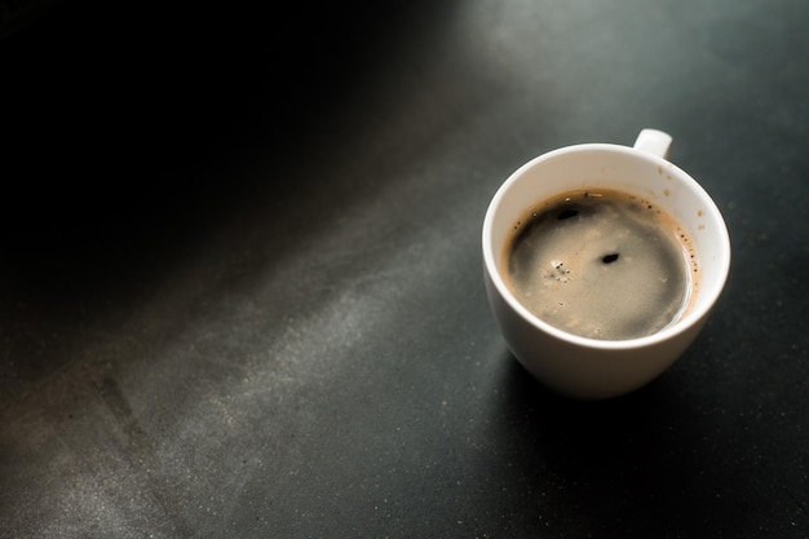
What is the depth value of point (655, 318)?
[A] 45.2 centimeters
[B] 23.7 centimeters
A
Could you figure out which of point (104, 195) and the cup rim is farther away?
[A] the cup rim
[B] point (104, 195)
B
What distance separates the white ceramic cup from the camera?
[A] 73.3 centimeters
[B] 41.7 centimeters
B
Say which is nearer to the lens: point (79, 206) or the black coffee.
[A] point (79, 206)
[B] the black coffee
B
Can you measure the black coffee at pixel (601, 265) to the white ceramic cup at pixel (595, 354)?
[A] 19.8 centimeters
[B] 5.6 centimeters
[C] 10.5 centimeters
B
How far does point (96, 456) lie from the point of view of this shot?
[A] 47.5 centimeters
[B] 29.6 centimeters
A
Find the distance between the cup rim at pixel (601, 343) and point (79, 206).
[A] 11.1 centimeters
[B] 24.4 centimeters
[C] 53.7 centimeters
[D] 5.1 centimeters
B
